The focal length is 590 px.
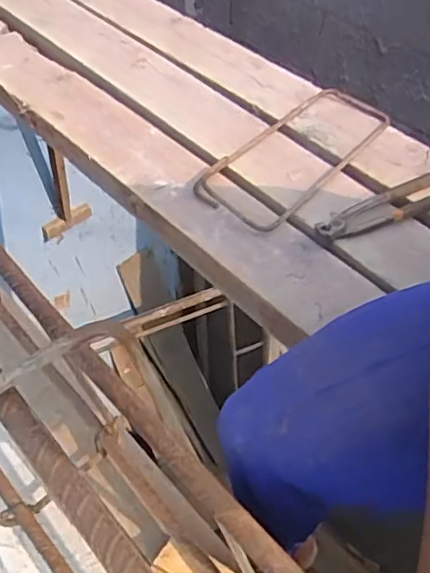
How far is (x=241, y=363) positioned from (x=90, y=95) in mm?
1970

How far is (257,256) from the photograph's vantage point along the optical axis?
689 millimetres

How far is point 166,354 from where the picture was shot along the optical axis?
9.502 ft

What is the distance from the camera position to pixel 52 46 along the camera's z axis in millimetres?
1020

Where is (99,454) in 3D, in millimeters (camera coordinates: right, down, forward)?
(-101, 147, 524)

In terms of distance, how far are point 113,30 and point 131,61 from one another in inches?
3.68

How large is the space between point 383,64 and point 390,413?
53.16 inches

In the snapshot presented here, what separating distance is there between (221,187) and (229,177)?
0.03 metres

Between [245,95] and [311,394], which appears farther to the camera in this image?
[245,95]

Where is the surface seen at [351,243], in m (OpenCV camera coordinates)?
(0.161, -0.051, 0.688)

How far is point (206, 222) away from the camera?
0.73m

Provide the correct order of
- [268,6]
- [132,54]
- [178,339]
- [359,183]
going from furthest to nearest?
1. [178,339]
2. [268,6]
3. [132,54]
4. [359,183]

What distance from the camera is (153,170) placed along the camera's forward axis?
31.18 inches

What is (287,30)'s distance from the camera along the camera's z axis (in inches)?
68.69

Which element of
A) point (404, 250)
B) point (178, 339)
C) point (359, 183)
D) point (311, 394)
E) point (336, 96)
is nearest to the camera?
point (311, 394)

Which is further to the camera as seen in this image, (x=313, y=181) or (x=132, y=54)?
(x=132, y=54)

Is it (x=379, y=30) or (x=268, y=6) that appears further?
(x=268, y=6)

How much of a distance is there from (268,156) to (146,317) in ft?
5.08

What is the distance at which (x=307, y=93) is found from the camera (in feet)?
2.94

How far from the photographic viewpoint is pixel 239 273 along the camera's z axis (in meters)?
0.67

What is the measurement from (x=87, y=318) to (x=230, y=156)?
2.11 metres

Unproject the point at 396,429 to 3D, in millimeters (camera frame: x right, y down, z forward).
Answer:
(144, 114, 461)

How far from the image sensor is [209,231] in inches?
28.01
